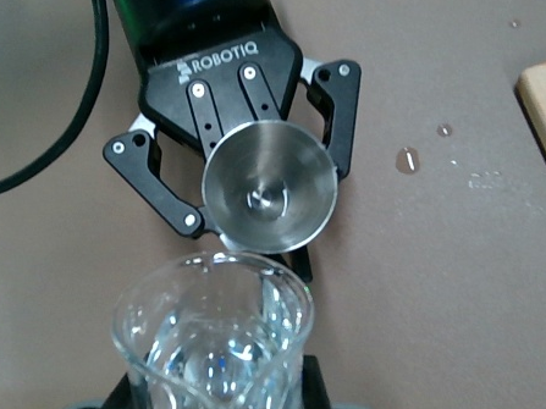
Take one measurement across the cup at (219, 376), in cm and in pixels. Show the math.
True size: about 4.6 cm
Opposite edges: (128, 376), (299, 376)
Apparent size = 299 - 128 = 171 px
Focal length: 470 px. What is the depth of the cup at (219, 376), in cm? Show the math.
Depth = focal length * true size / apparent size = 470 * 4.6 / 171 = 12.6 cm
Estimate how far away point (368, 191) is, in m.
0.30
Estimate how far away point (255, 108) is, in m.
0.19
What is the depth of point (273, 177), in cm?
17.0
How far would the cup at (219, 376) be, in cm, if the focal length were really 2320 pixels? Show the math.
Depth = focal length * true size / apparent size = 2320 * 4.6 / 171 = 62.4 cm
